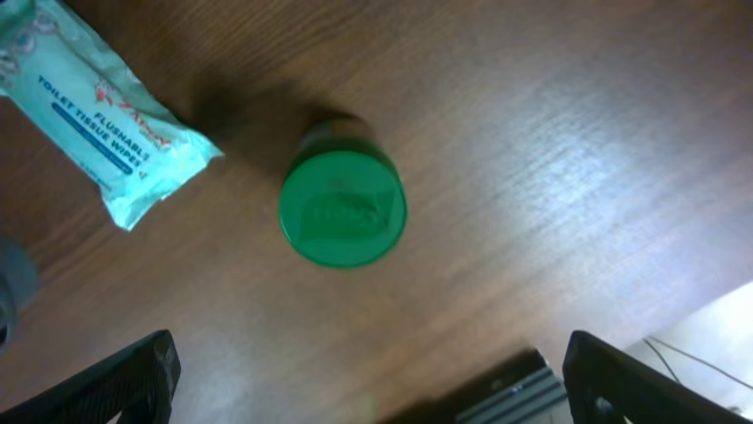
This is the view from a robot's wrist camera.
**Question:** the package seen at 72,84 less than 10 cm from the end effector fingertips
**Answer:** No

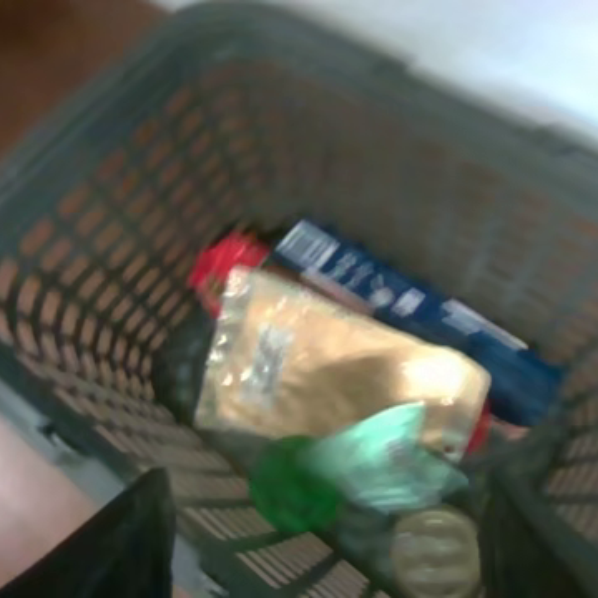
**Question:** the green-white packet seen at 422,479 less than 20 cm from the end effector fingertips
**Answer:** No

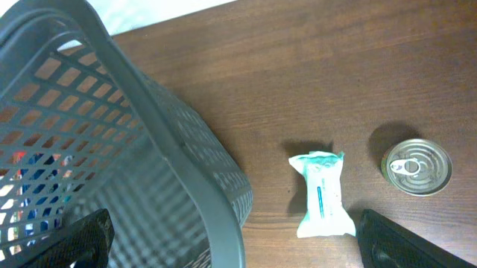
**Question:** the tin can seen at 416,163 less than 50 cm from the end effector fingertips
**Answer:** Yes

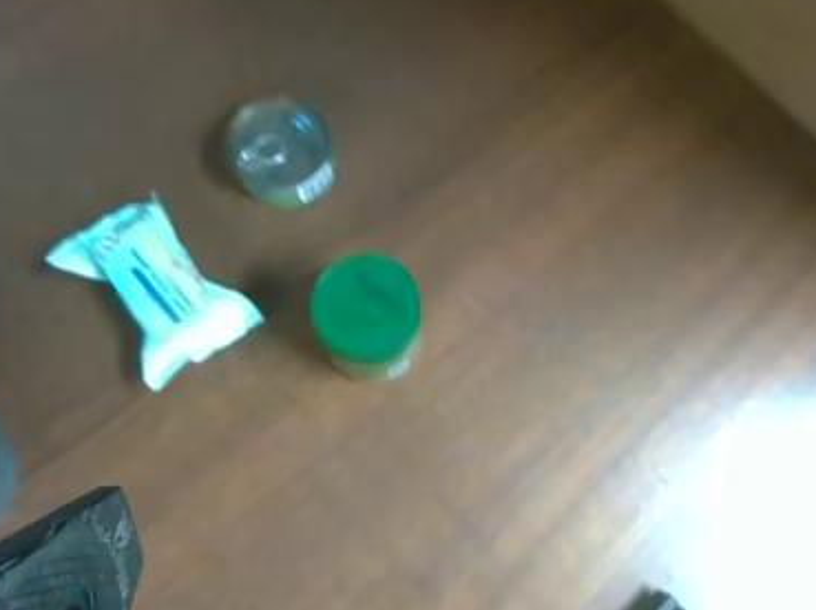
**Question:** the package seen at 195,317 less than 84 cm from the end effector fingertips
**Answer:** Yes

